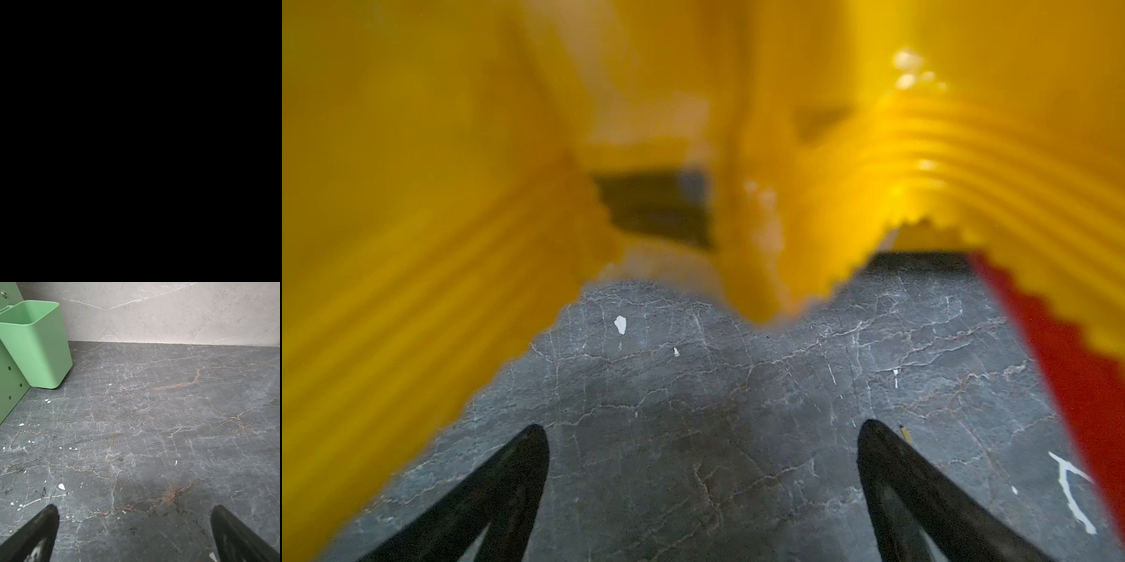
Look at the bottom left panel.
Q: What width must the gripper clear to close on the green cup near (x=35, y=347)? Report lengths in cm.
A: The width across the green cup near (x=35, y=347) works out to 8.9 cm.
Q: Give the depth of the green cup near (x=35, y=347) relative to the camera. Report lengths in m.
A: Along the camera's viewing axis, the green cup near (x=35, y=347) is 0.215 m out.
